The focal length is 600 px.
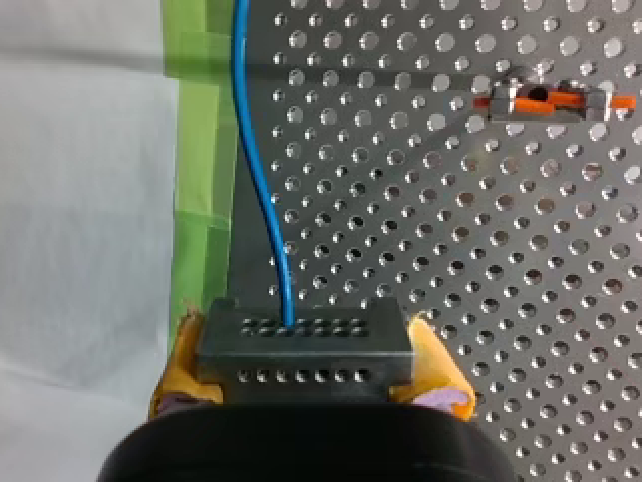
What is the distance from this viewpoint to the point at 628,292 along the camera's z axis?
13.03 inches

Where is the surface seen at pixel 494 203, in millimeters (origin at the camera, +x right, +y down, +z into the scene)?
(95, -20, 337)

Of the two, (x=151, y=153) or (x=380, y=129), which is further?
(x=151, y=153)

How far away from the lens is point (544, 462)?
36.9cm

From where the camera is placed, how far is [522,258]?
0.341 m

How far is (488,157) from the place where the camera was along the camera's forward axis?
33.1cm

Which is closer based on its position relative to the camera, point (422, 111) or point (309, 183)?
point (422, 111)

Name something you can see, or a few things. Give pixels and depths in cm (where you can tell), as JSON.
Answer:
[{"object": "blue cable", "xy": [259, 181]}, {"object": "orange insert", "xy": [554, 99]}, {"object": "grey connector block", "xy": [303, 336], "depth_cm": 12.1}]

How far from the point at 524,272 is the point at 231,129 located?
7.42 inches

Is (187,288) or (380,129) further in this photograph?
(187,288)

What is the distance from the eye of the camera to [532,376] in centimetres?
35.6

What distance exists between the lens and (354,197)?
0.356m

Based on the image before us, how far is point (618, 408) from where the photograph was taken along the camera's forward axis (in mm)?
349

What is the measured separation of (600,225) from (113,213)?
0.301m

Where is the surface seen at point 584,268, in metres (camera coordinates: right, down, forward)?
(0.142, 0.015, 0.333)

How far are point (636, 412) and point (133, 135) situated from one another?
1.122 ft

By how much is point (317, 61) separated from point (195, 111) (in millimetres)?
81

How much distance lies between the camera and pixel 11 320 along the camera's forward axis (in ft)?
1.546
